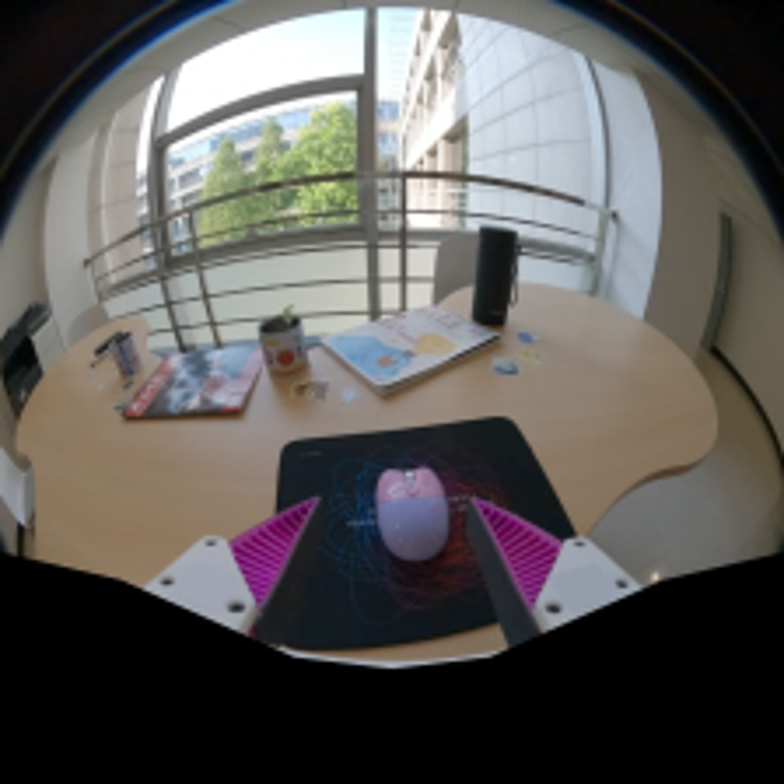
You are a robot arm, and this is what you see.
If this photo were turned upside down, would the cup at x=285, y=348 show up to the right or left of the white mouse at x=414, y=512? right
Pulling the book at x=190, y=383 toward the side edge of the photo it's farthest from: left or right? right
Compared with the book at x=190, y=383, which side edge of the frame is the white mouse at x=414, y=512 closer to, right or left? right
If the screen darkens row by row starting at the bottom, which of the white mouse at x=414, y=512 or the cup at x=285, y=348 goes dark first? the white mouse
